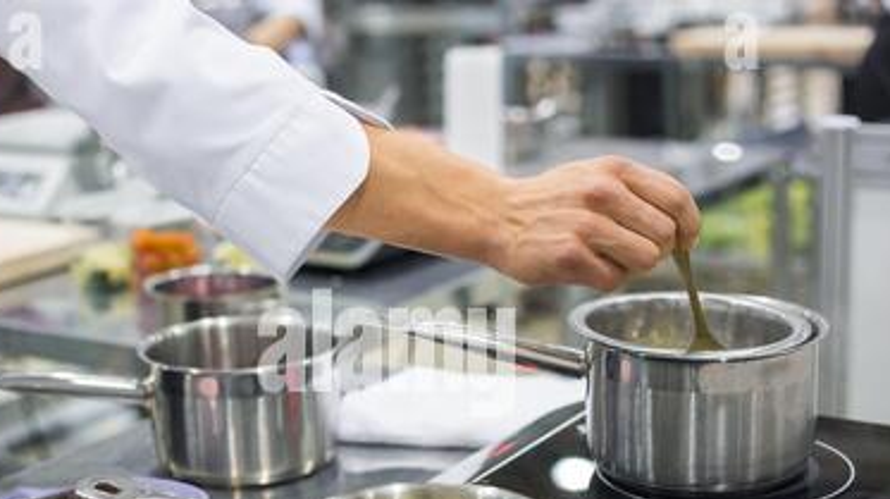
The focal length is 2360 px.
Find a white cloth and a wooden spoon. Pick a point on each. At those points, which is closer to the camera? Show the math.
White cloth: pixel (449, 407), depth ≈ 190.8 cm
Wooden spoon: pixel (697, 309), depth ≈ 158.9 cm
Comparison: 158.9 < 190.8
Closer: wooden spoon
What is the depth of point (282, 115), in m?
1.514
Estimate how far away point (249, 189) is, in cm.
152.6
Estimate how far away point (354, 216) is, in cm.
153.5
